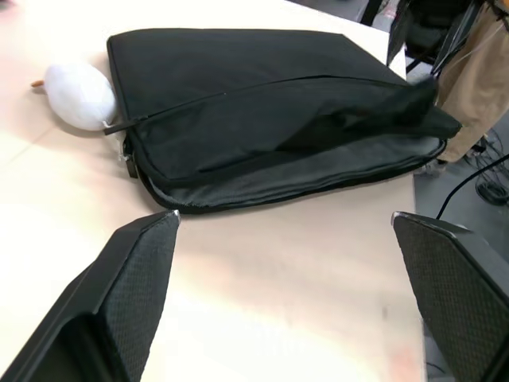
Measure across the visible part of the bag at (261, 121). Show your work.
Actual span: about 35.1 cm
Edges: (124, 120), (459, 124)
Span in the image = sqrt((459 - 124)^2 + (124 - 120)^2) = 335 px
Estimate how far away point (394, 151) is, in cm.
34.0
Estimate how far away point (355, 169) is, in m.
0.311
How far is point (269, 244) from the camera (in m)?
0.250
